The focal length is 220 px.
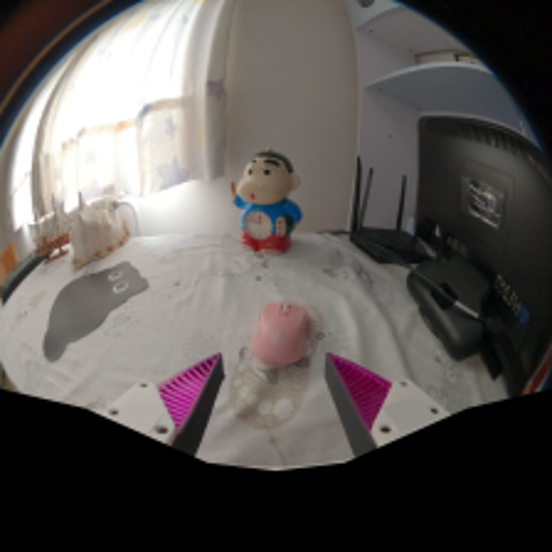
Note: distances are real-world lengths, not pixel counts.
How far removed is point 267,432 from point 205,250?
16.28 inches

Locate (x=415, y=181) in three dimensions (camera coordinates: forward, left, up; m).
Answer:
(0.677, -0.564, 0.381)

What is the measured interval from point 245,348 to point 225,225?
63.6cm

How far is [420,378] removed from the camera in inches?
8.45

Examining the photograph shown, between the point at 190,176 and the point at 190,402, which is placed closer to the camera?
the point at 190,402

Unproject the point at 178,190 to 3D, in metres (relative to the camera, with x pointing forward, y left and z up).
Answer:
(0.717, 0.372, 0.320)

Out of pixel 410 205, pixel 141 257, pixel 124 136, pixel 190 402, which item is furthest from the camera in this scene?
pixel 410 205

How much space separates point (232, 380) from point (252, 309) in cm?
12.6

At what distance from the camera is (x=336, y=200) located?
764mm

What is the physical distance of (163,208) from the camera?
29.18 inches

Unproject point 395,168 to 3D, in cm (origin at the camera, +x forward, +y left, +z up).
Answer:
(65.2, -45.2, 40.3)

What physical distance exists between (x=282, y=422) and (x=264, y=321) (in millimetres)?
127

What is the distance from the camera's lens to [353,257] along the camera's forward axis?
1.602 ft

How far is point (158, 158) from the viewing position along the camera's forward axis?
538 millimetres

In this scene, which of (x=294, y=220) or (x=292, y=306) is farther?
(x=294, y=220)

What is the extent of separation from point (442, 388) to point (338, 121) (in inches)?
32.30

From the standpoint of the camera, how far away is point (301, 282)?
0.394 meters

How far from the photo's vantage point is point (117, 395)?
6.69 inches

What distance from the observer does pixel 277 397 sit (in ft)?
0.677

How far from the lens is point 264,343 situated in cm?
24.5

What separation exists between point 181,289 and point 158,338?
0.385 feet

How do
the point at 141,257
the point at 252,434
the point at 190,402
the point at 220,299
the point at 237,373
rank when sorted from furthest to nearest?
the point at 141,257
the point at 220,299
the point at 237,373
the point at 252,434
the point at 190,402

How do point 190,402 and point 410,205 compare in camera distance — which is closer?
point 190,402
